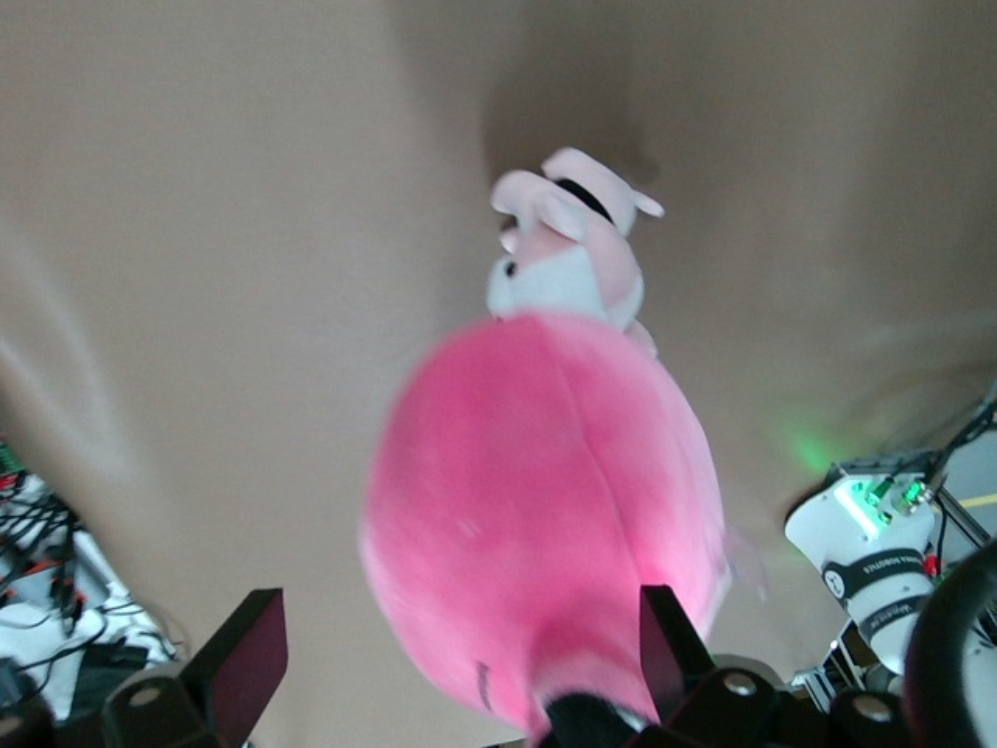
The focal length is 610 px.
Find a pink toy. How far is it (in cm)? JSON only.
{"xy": [546, 482], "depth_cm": 21.0}
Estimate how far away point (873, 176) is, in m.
0.584
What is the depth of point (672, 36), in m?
0.474
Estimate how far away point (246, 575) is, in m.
0.791
